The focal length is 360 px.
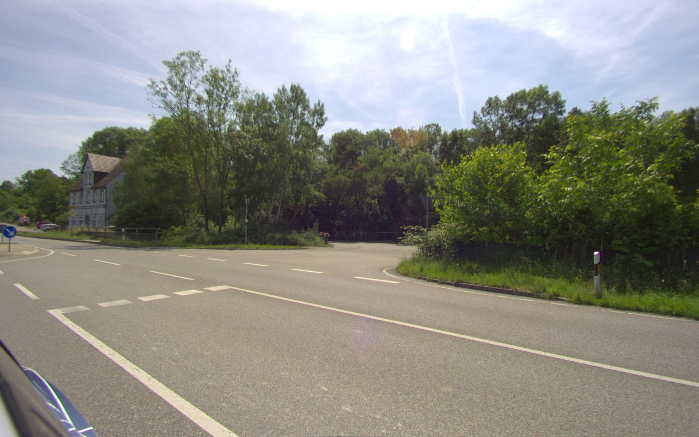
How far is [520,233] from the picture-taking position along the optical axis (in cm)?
1292

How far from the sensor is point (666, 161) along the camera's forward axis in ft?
32.9

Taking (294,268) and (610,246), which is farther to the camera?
(294,268)

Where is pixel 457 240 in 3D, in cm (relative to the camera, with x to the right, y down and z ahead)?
(423, 84, 1354)

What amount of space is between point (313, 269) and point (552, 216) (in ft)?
26.3

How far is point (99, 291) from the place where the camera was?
829 centimetres

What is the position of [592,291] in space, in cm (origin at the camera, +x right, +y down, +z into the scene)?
(513, 149, 748)

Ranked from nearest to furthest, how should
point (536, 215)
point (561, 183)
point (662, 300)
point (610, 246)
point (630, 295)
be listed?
point (662, 300)
point (630, 295)
point (610, 246)
point (561, 183)
point (536, 215)

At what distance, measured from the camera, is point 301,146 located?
34676 millimetres

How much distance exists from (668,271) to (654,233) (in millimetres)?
972

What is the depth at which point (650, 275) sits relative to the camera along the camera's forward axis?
338 inches

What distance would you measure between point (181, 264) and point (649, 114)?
16066 mm

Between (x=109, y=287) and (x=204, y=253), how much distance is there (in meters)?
12.2

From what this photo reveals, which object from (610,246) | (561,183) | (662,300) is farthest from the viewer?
(561,183)

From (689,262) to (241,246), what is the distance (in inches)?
867

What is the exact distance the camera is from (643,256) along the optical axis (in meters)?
8.83

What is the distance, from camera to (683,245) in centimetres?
873

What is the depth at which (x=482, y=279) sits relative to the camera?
30.6 feet

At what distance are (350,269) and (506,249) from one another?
5431 millimetres

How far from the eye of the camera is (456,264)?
1182cm

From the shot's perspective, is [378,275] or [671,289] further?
[378,275]

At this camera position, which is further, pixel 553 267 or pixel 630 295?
pixel 553 267

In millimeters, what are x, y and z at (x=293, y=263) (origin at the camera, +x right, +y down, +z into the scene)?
(-2175, 1932, 15679)
